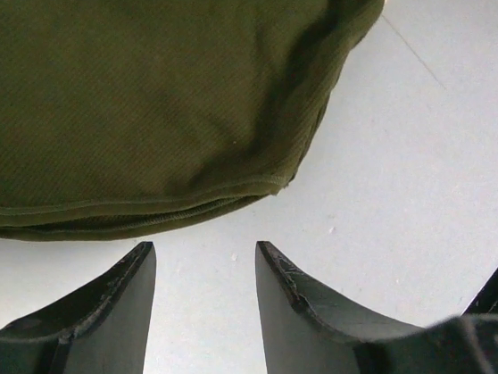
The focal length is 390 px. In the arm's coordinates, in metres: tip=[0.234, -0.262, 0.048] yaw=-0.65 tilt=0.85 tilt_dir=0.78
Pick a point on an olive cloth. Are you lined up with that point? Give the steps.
Olive cloth: pixel (103, 115)
Where the gripper would land if it went straight down: (192, 239)
Error right in the picture ≈ -0.041 m
Error up in the picture ≈ 0.059 m
Picture right, in the arm's axes = (cos(yaw), sin(yaw)) = (cos(-0.65), sin(-0.65)) = (0.796, -0.605)
Picture up, in the arm's axes = (-sin(yaw), cos(yaw)) = (0.605, 0.796)
Move = error right · picture right + error up · picture up = -0.041 · (0.796, -0.605) + 0.059 · (0.605, 0.796) = (0.003, 0.072) m
New position = tip + move = (0.234, -0.262) + (0.003, 0.072) = (0.237, -0.190) m
Distance to move = √(0.003² + 0.072²) = 0.072 m
Lined up (within 0.02 m)? 0.072 ≥ 0.02, so no
